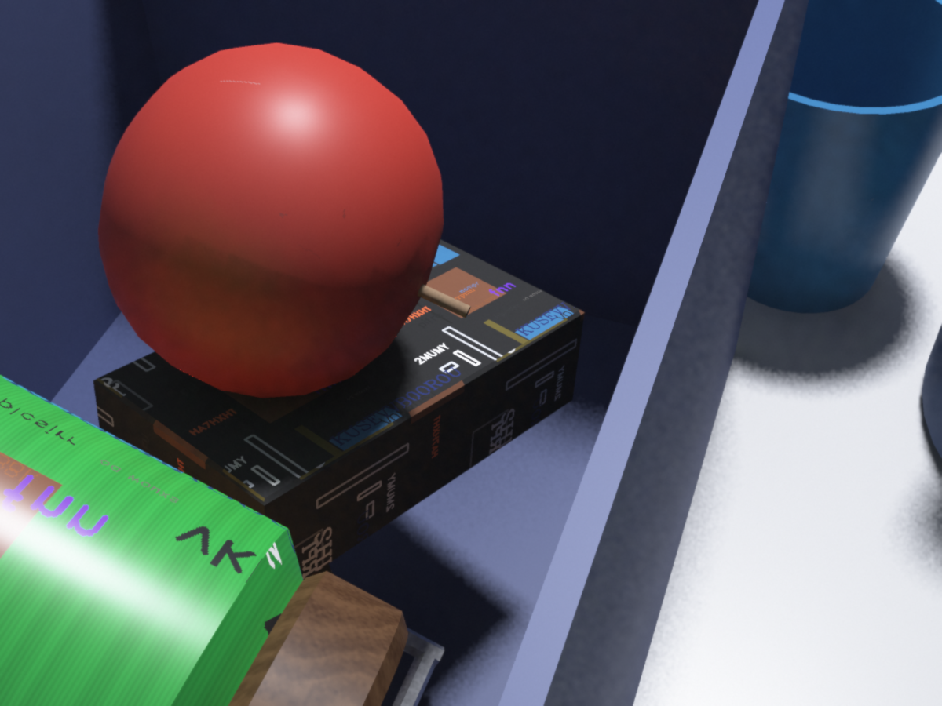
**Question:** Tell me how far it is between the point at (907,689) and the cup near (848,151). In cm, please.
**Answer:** 14.8

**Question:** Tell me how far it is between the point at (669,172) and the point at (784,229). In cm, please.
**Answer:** 5.0

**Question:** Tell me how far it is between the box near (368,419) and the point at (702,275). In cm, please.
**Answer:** 8.0

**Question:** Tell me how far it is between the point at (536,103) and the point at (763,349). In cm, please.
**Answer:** 11.3

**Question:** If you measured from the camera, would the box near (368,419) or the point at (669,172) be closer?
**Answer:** box near (368,419)

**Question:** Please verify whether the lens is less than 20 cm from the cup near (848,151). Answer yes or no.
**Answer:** no

